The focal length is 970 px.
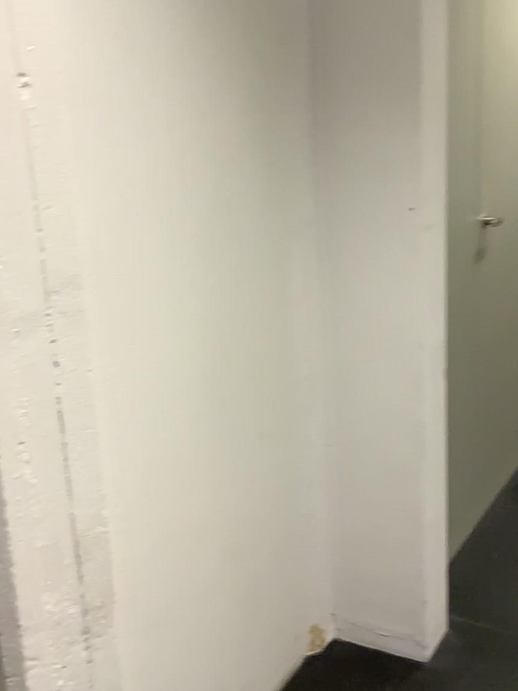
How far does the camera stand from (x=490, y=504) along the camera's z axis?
3.12 metres

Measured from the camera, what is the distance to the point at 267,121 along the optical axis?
6.70 ft

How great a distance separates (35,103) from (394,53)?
2.92ft

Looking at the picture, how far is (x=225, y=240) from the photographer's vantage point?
197 cm

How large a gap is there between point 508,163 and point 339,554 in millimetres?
1332

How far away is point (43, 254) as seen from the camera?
1467 millimetres

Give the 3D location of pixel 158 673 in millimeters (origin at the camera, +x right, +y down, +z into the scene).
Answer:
(-196, 637, 1933)

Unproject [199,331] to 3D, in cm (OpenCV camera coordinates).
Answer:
(-12, -3, 193)

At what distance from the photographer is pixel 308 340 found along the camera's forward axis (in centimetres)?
229

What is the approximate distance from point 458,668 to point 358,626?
27cm

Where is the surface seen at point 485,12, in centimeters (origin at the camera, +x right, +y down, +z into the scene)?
(64, -93, 266)

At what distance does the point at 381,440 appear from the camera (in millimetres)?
2311

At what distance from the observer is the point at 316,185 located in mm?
2191

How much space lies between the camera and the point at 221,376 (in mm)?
2021

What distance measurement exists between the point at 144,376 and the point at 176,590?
475 mm

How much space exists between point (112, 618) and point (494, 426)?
1730 mm

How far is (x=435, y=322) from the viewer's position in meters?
2.22
